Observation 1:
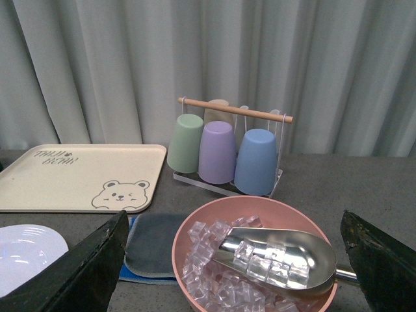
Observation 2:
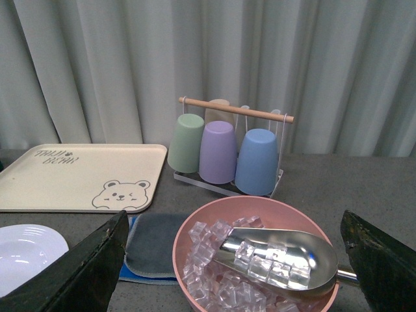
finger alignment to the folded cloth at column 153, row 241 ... 10.3 cm left, 27.1 cm down
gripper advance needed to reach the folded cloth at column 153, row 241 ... 23.4 cm
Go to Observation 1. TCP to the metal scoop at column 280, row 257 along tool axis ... 13.7 cm
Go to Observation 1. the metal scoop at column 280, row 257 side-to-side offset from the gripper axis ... 8.0 cm right
